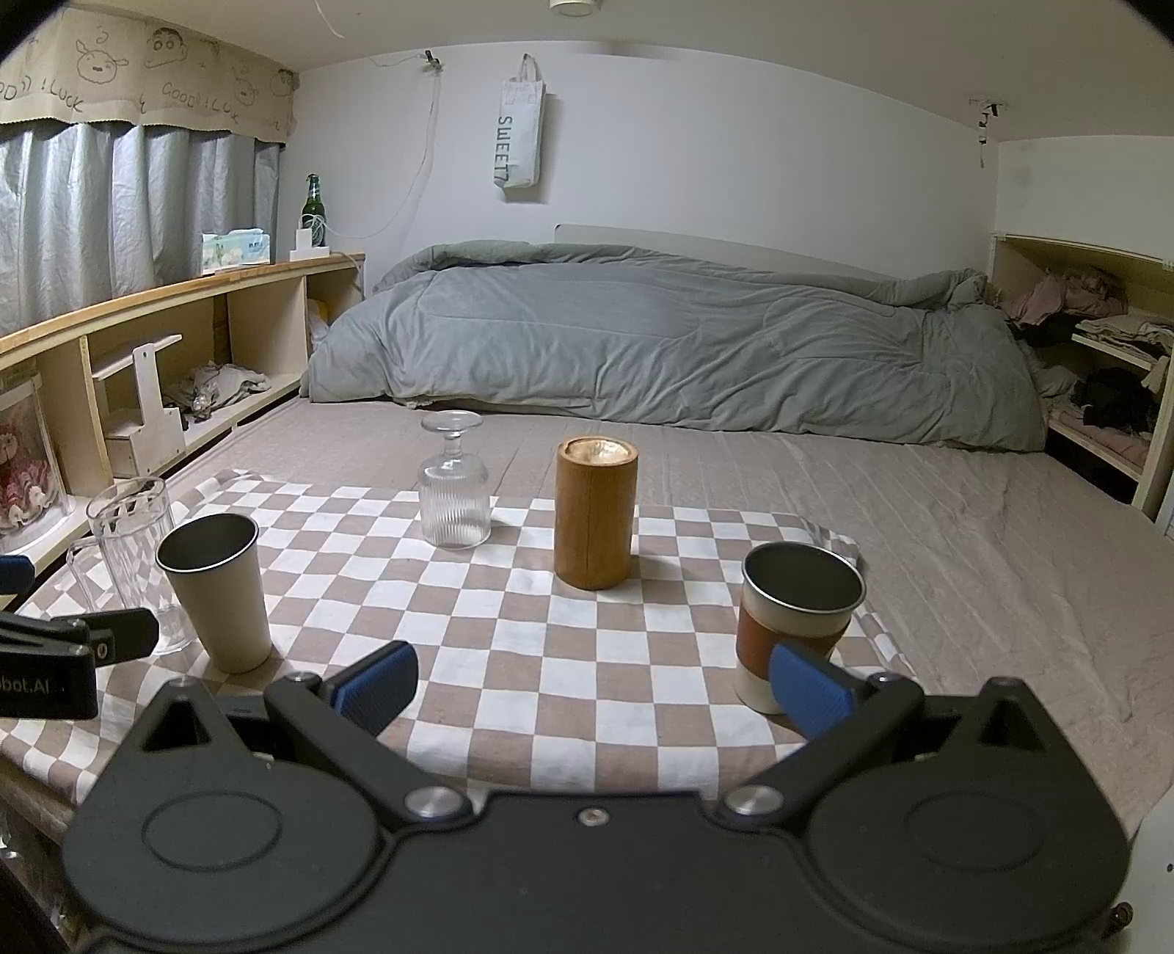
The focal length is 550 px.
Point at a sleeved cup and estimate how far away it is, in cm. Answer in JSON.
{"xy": [799, 624], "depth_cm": 30.3}
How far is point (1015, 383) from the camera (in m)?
1.126
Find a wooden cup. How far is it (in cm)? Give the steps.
Location: (595, 511)
Edges: (590, 590), (598, 436)
Size in the image = √((598 - 590)² + (590 - 436)²) = 154 px
Actual size ≈ 13.4 cm
Distance = focal length · actual size / size in the image = 550 · 13.4 / 154 = 47.9 cm
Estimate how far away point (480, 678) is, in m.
0.370
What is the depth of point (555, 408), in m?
1.138
